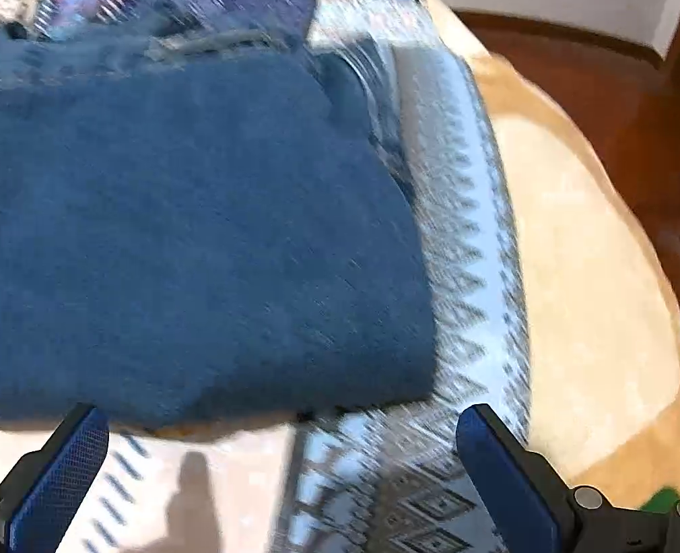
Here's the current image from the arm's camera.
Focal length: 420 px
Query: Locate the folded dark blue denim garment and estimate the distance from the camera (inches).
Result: (131, 252), 6.1 inches
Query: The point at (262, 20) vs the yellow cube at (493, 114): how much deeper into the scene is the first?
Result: I don't see any yellow cube in this image.
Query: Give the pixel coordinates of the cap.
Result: No cap in view, so I can't say.
